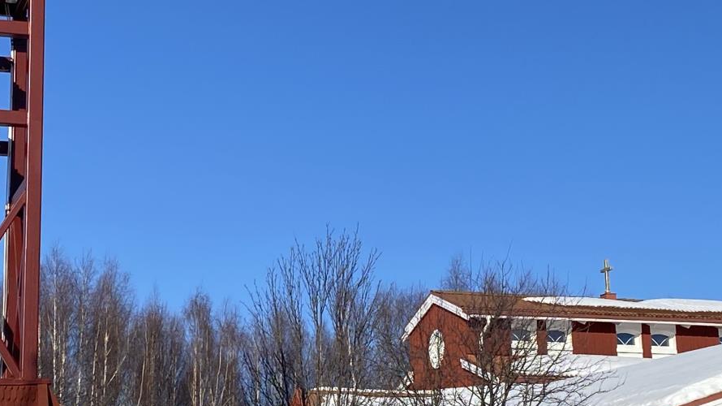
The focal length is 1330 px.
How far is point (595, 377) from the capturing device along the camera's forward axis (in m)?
23.5

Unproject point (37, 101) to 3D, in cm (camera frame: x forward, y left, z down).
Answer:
(1492, 366, -115)

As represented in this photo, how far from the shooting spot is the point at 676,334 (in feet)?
115

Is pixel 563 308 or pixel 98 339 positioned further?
pixel 98 339

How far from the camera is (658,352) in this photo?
34.6 m

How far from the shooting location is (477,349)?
20.3 metres

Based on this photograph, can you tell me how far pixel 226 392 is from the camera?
57.3 m

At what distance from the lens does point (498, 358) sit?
20.3m

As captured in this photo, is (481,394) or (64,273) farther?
(64,273)

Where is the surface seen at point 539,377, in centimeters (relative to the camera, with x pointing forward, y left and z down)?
(2021, -269, 264)

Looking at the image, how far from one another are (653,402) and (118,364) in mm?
37342

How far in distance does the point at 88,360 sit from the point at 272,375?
30.0m

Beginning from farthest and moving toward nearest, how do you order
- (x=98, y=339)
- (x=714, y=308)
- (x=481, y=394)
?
(x=98, y=339) → (x=714, y=308) → (x=481, y=394)

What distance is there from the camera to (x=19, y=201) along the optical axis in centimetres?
1463

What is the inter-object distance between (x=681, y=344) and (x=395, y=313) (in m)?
14.5

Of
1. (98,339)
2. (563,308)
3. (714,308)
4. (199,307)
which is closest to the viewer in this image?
(563,308)

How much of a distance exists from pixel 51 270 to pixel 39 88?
132 ft

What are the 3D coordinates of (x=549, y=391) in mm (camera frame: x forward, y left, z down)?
(20495, -2888, 2898)

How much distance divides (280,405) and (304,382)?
118 cm

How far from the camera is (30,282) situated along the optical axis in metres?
14.3

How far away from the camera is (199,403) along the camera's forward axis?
5610 centimetres

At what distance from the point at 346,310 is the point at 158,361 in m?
36.1

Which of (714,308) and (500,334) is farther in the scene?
(714,308)
